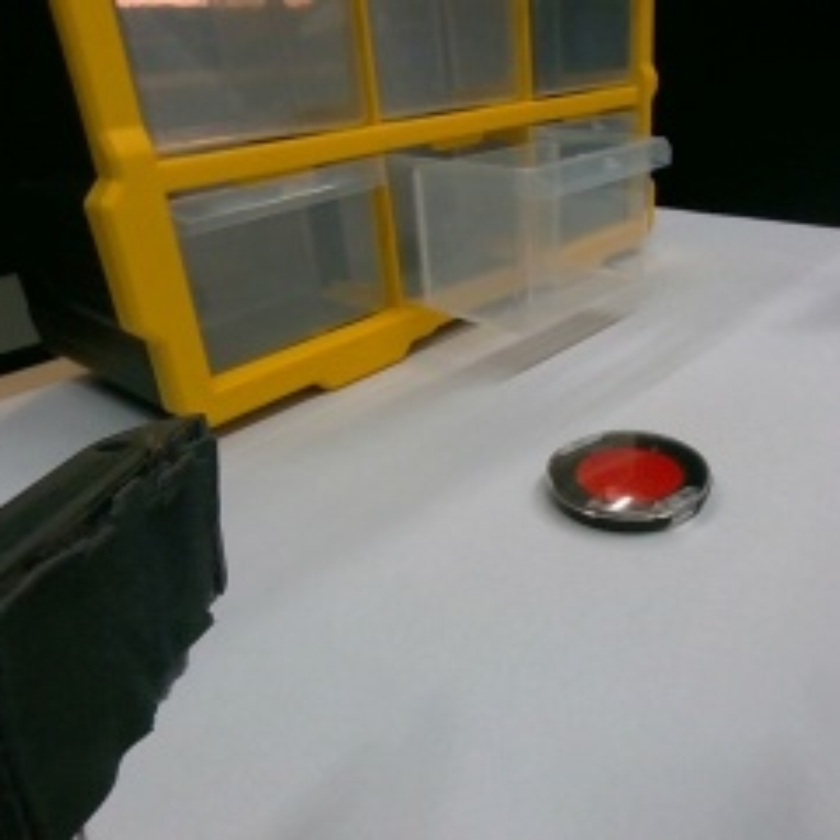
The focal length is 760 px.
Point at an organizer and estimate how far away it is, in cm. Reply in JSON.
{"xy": [376, 159], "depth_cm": 37.9}
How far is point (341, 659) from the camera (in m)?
0.220
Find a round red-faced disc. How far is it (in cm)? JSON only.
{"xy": [628, 477], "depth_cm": 28.6}
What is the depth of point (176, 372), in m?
0.320
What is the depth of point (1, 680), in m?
0.059
